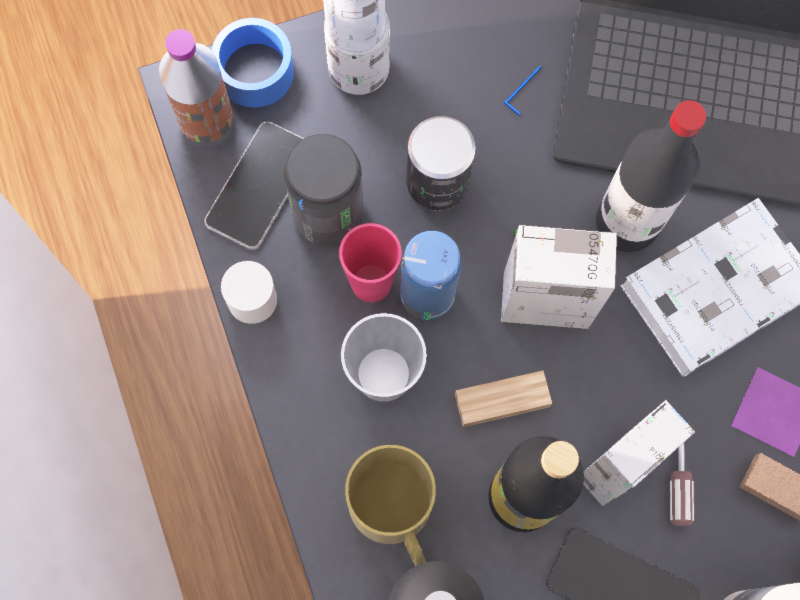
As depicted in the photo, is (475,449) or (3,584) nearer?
(3,584)

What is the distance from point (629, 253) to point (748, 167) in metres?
0.177

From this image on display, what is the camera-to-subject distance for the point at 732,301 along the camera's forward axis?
136.9 cm

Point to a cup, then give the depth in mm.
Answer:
(370, 260), 1393 mm

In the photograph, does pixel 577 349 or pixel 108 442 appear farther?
pixel 108 442

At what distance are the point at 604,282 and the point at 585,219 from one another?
21.1cm

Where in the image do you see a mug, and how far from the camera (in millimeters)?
(391, 496), 1336 millimeters

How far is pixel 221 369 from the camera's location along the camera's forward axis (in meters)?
2.182

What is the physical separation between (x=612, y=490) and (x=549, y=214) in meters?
0.349

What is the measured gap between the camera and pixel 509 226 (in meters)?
1.426

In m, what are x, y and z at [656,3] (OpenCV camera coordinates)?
(0.311, -0.359, 1.475)

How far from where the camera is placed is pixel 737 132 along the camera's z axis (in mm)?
1449

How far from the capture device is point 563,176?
144.4 centimetres

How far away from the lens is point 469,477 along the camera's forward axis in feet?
4.418

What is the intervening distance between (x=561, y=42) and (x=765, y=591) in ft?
2.266

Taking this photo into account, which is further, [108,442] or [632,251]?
[108,442]

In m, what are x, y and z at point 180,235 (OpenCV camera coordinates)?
(-0.406, -0.119, 2.249)

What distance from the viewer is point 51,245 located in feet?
7.350

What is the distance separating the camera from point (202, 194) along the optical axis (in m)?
1.432
